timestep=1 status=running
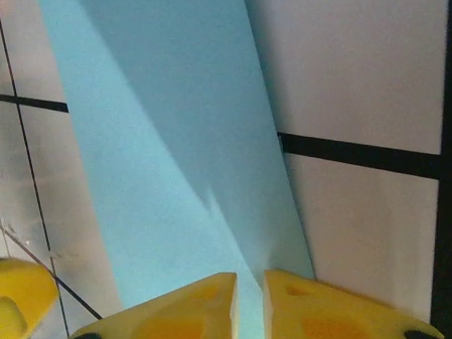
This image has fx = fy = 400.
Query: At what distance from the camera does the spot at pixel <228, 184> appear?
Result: 9.5 centimetres
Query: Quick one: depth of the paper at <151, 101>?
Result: 11.0 centimetres
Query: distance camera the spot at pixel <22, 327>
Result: 13.8 centimetres
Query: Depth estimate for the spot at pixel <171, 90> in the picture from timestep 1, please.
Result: 10.2 centimetres
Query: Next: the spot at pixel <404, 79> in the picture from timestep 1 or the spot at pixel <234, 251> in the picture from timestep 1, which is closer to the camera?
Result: the spot at pixel <404, 79> in the picture from timestep 1
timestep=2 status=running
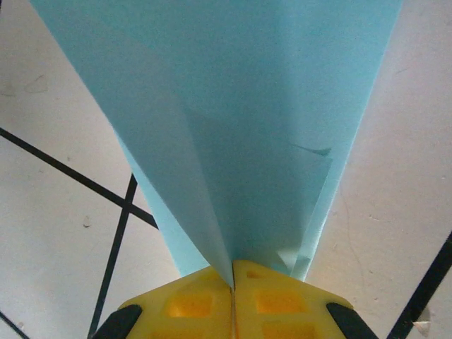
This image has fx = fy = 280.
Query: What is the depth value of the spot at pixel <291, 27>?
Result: 7.8 centimetres
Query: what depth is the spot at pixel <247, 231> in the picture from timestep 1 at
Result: 9.5 centimetres
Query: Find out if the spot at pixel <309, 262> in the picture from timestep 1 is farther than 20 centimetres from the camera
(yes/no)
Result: no
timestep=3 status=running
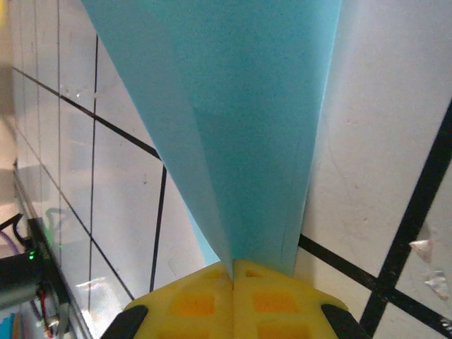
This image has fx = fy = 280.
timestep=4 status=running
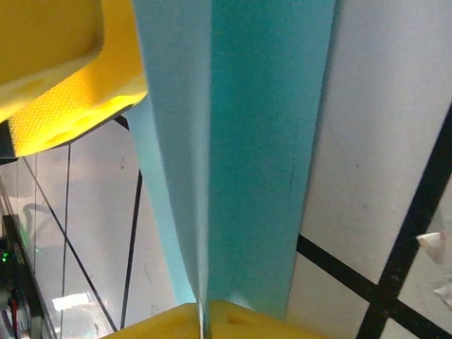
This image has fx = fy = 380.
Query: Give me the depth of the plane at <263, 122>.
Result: 8.5 centimetres
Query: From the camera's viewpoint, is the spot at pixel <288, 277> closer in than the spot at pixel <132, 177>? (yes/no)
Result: yes
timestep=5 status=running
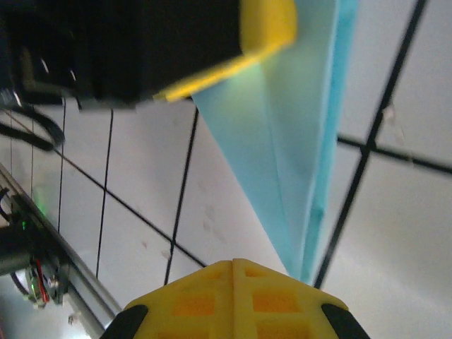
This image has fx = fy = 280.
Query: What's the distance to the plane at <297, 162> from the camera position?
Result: 13.1 centimetres
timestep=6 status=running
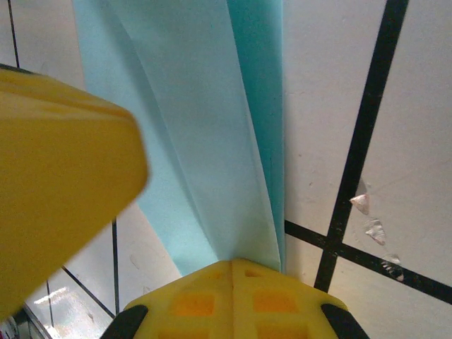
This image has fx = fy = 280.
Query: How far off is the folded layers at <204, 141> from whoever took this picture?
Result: 9.1 centimetres
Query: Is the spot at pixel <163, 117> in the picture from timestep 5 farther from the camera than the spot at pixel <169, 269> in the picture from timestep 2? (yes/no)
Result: yes
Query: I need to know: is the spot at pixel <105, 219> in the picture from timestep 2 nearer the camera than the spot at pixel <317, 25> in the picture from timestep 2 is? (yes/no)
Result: no
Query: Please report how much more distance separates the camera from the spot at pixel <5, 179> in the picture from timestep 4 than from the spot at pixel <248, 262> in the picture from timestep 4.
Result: 40.4 centimetres
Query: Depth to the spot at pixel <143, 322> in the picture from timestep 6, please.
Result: 5.7 centimetres
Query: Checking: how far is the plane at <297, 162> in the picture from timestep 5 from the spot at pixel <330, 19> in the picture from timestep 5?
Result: 6.2 centimetres
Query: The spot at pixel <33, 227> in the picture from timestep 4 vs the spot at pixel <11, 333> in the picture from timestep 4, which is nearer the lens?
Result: the spot at pixel <33, 227> in the picture from timestep 4
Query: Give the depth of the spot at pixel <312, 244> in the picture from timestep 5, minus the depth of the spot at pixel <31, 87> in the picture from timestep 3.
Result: -23.9 centimetres
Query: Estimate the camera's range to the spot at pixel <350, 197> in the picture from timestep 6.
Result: 6.7 centimetres
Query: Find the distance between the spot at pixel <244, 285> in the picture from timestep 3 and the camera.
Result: 7.2 centimetres
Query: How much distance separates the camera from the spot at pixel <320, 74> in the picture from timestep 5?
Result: 12.1 centimetres
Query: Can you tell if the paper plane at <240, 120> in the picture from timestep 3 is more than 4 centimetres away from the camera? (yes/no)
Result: yes
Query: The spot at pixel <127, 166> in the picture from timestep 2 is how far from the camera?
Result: 11.0 centimetres
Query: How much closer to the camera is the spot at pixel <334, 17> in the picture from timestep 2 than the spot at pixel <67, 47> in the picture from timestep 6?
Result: 5.7 centimetres
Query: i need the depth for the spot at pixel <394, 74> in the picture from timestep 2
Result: 7.2 centimetres
